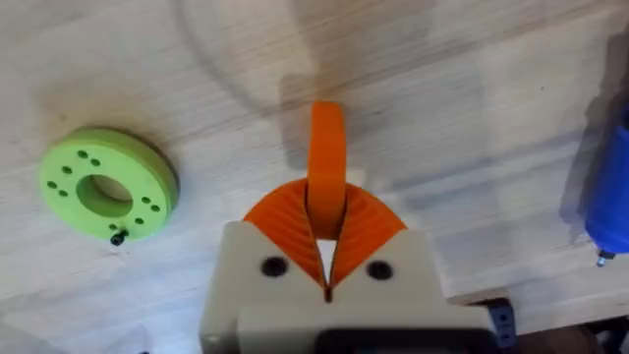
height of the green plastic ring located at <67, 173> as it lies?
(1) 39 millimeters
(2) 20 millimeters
2
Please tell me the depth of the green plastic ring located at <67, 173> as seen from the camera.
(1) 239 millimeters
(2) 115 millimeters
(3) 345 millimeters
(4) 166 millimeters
1
